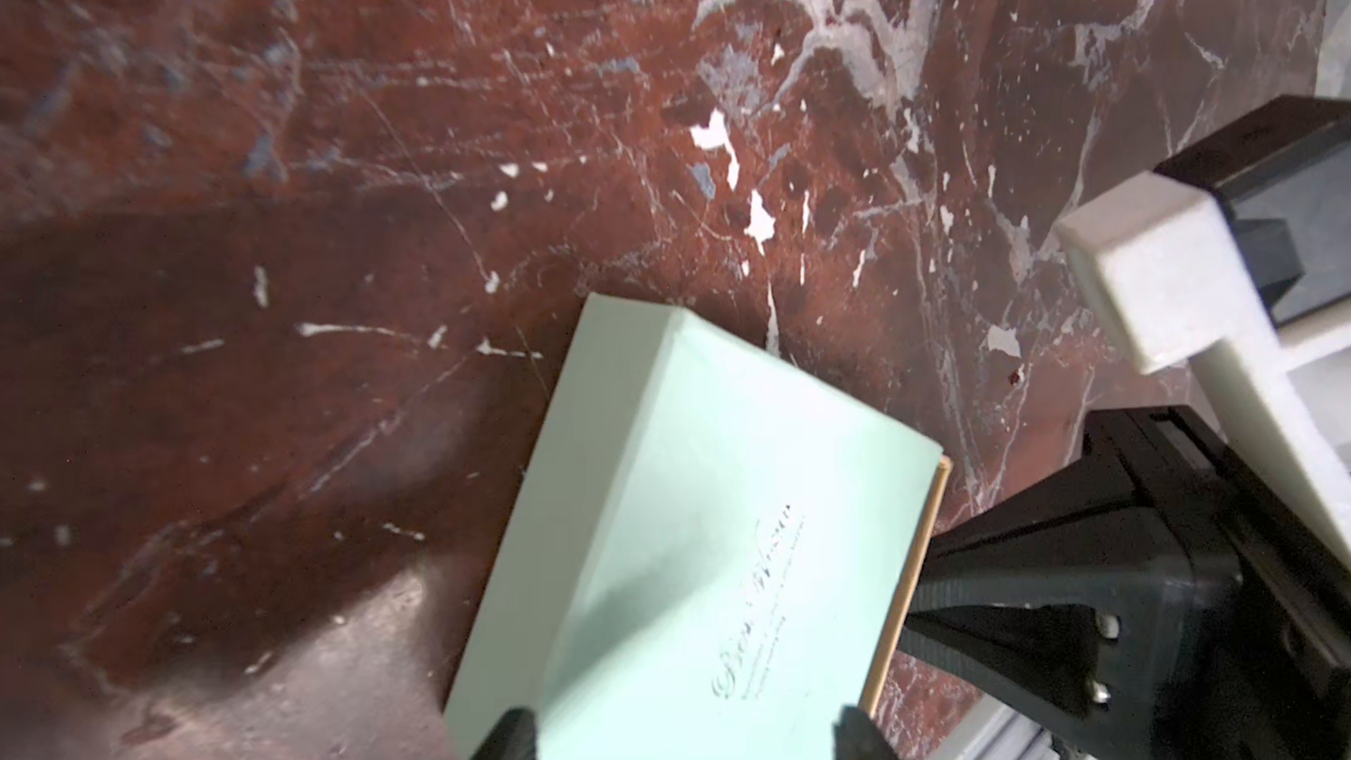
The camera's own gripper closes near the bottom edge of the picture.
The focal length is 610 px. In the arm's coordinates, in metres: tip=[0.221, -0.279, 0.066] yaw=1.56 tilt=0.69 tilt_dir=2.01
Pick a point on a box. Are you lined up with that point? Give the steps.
Box: pixel (709, 555)
Going straight down, the gripper lands at: (627, 684)
Error right in the image ≈ 0.018 m
Error up in the image ≈ 0.018 m
Image right, in the arm's axes = (cos(yaw), sin(yaw)) = (cos(1.56), sin(1.56)) = (0.011, 1.000)
Image up, in the arm's axes = (-sin(yaw), cos(yaw)) = (-1.000, 0.011)
Move = error right × image right + error up × image up = 0.018 × (0.011, 1.000) + 0.018 × (-1.000, 0.011) = (-0.018, 0.018) m
New position = tip + move = (0.221, -0.279) + (-0.018, 0.018) = (0.203, -0.261) m
Distance to move = √((-0.018)² + 0.018²) = 0.025 m
Lined up (within 0.02 m)? 0.025 ≥ 0.02, so no
